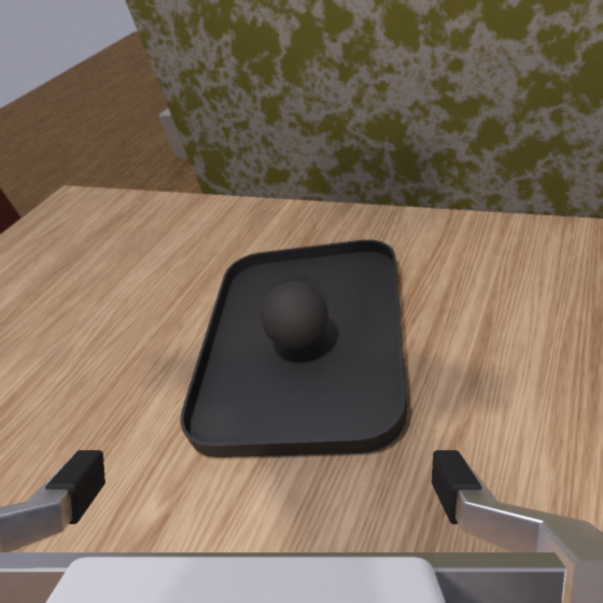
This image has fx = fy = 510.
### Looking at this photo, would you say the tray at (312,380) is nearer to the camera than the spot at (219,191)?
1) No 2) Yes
2)

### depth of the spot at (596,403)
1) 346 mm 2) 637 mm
1)

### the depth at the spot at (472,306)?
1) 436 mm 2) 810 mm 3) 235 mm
1)

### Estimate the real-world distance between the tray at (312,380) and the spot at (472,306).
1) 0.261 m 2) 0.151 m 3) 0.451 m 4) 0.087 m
2)

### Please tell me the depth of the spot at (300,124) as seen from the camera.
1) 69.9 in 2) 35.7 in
2)

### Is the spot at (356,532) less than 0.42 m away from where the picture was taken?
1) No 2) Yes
2)

